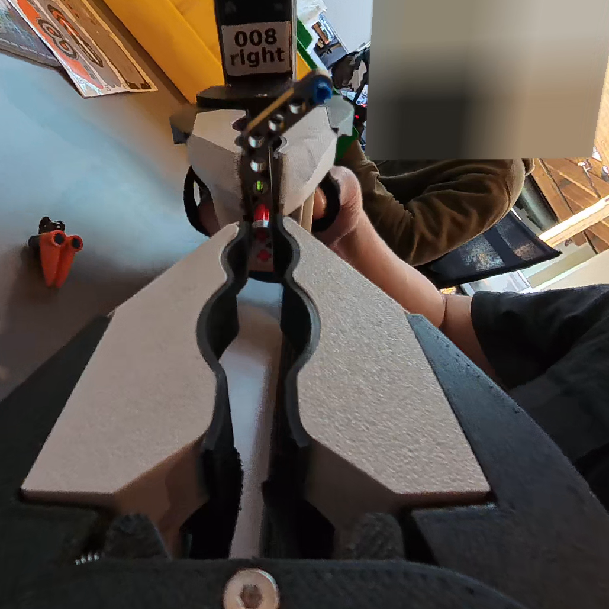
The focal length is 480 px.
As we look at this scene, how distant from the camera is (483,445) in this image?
0.245 ft

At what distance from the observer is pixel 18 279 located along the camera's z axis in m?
0.183

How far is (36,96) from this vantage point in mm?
256

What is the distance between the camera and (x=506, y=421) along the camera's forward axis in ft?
0.258

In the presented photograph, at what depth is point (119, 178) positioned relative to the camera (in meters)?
0.285

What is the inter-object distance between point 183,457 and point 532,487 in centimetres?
4.8

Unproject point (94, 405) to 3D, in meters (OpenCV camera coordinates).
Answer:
(-0.034, 0.016, 0.076)

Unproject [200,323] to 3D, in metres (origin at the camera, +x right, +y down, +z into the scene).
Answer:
(-0.021, 0.003, 0.093)

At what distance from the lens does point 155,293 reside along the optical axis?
10.0cm

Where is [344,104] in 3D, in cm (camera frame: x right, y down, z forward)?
(2.0, -10.5, 24.0)

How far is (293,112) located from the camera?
5.35 inches

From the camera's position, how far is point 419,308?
0.445 meters

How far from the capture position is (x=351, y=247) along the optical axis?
35.8cm
